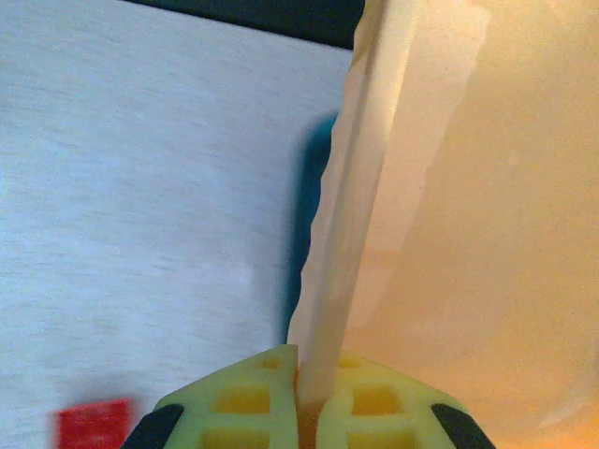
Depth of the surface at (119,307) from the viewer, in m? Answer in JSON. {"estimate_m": 0.282}
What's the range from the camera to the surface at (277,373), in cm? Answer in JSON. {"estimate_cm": 7.4}
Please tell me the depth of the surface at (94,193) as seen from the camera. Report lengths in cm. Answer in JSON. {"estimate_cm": 30.3}
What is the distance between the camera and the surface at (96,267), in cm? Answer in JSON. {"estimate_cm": 28.7}
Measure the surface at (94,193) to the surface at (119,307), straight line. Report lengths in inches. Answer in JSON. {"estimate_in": 3.9}
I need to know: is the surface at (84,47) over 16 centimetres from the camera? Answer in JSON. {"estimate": true}
